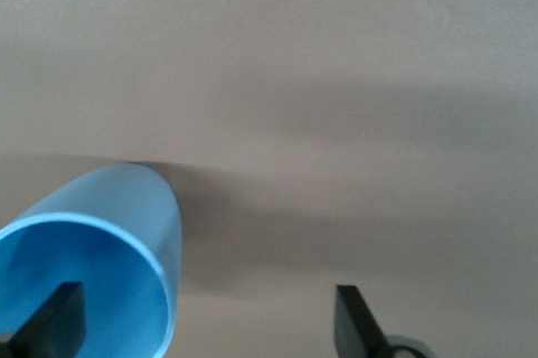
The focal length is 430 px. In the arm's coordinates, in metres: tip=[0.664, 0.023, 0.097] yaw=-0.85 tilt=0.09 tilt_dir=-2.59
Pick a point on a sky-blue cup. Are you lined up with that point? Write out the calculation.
Sky-blue cup: at (96, 245)
Going straight down, the gripper lands at: (224, 204)
Gap right in the image ≈ -0.075 m
Gap up in the image ≈ -0.018 m
Image right, in the arm's axes = (cos(yaw), sin(yaw)) = (cos(-0.85), sin(-0.85)) = (0.660, -0.751)
Image up, in the arm's axes = (-sin(yaw), cos(yaw)) = (0.751, 0.660)
Move = gap right * image right + gap up * image up = -0.075 * (0.660, -0.751) + (-0.018) * (0.751, 0.660) = (-0.063, 0.044) m
Target = tip + move = (0.664, 0.023) + (-0.063, 0.044) = (0.601, 0.067) m
Length of the move = sqrt((-0.063)^2 + 0.044^2) = 0.077 m
Lined up (within 0.02 m)? 0.077 >= 0.02, so no
